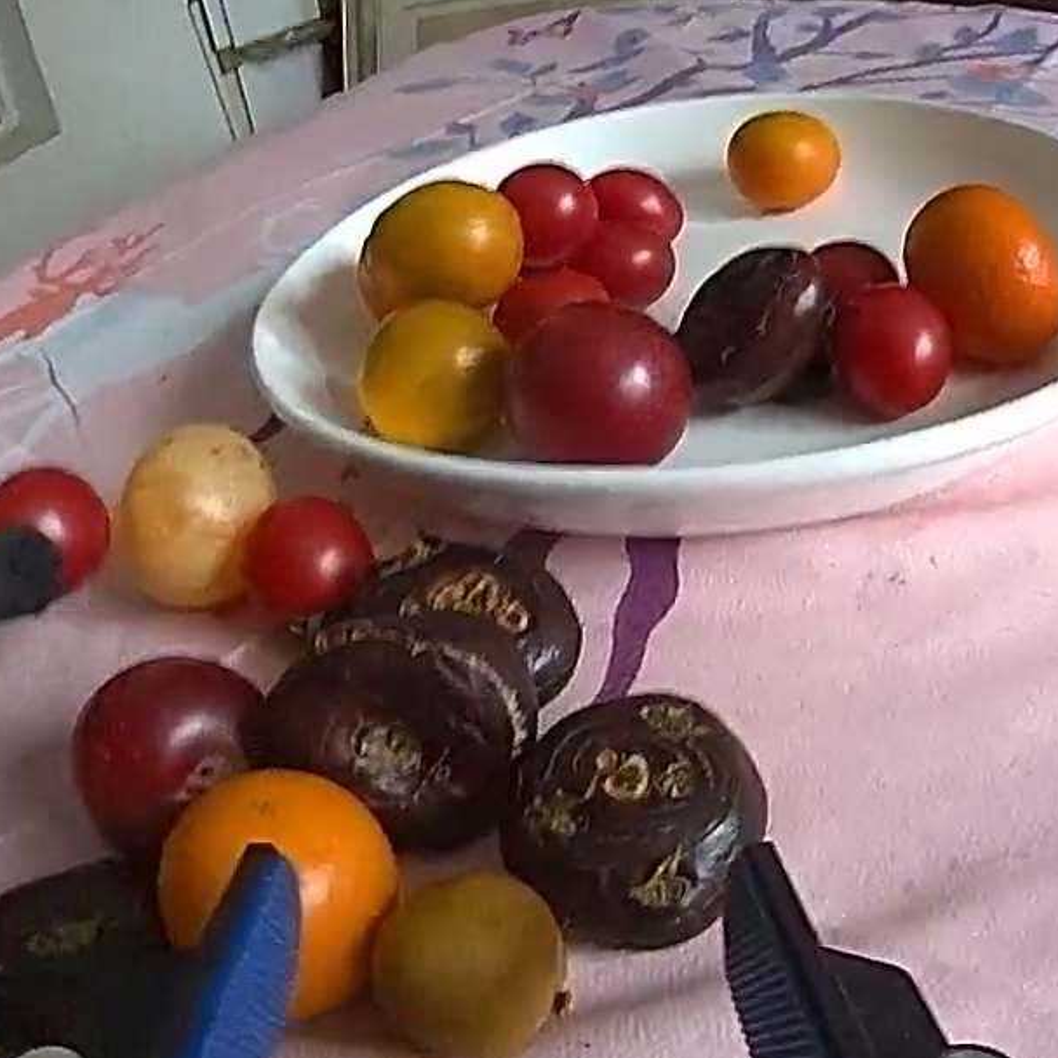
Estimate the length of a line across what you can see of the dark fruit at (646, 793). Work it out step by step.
Physical size ≈ 4.0 cm
Edge pixels: (572, 933), (694, 704)
Apparent size = √((694 - 572)² + (933 - 704)²) = 259 px
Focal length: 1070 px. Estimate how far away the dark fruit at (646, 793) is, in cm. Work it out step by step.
Distance from the camera = focal length × physical size / apparent size = 1070 × 4.0 / 259 = 16.5 cm
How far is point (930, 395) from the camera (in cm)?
22.9
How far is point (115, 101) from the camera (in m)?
1.32
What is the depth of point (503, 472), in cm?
20.1
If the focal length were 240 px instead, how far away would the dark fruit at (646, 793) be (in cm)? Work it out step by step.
Distance from the camera = focal length × physical size / apparent size = 240 × 4.0 / 259 = 3.7 cm
